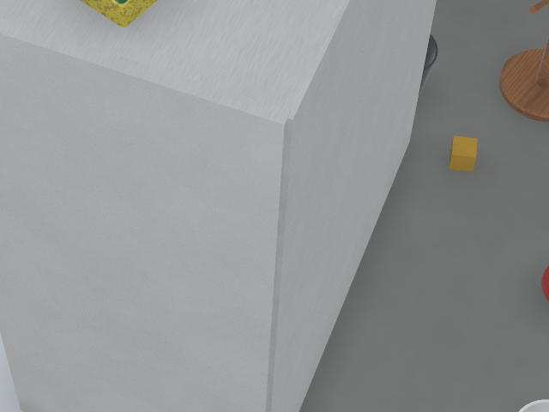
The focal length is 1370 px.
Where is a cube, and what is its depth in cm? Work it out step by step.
Pixel: (462, 154)
Edges: (461, 169), (465, 138)
Span in the image = √((465 − 461)² + (169 − 138)²) = 31 px
Physical span ≈ 3.9 cm
Depth = focal length × physical span ÷ span in the image = 1370 × 3.9 ÷ 31 = 172.4 cm
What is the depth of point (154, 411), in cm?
135.1
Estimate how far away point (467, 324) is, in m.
1.557
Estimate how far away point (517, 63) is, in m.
1.765
